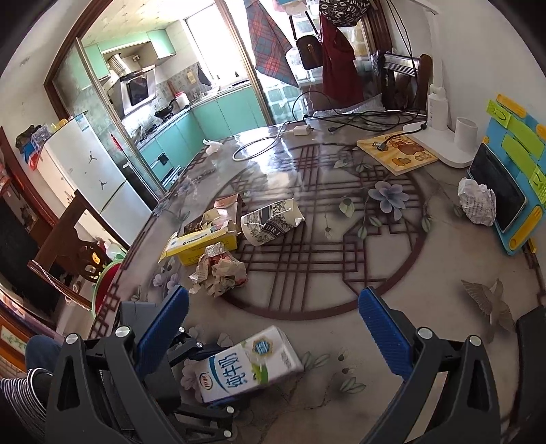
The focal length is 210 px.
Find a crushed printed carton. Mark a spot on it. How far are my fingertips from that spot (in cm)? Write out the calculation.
Where the fingertips would meet: pixel (275, 288), depth ≈ 12.9 cm
Crushed printed carton: pixel (270, 222), depth ≈ 29.2 cm
Ahead = object depth − fingertip depth = 29.2 − 12.9 = 16.3 cm
Right of the fingertips ≈ -0.6 cm
Down from the fingertips ≈ -4.7 cm
Distance = √(ahead² + right² + down²) = √(16.3² + (-0.6)² + (-4.7)²) = 17.0 cm
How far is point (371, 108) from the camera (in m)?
0.607
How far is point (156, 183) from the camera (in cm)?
170.8
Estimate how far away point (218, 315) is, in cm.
27.0
